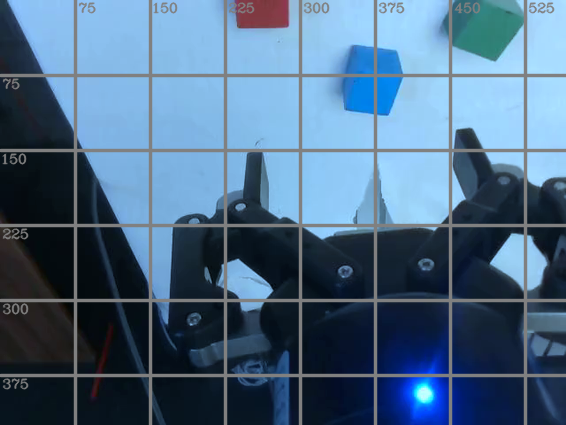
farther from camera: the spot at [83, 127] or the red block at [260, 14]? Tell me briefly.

The spot at [83, 127] is more distant.

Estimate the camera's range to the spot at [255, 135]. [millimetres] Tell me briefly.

About 662 mm.

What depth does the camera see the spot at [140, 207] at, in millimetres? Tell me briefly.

It's 760 mm away.

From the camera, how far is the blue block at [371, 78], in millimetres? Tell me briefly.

Somewhere near 541 mm.

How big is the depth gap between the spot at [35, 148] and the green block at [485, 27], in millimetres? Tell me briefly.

Roughly 1098 mm.

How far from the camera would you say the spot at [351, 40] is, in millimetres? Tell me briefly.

Maybe 566 mm.

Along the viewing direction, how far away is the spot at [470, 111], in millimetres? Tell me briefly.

Somewhere near 629 mm.

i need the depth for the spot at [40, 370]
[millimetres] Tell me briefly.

Close to 1130 mm.

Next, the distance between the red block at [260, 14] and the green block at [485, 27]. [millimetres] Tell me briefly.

I get 207 mm.

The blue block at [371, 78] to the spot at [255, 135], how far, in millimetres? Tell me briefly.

It's about 177 mm.

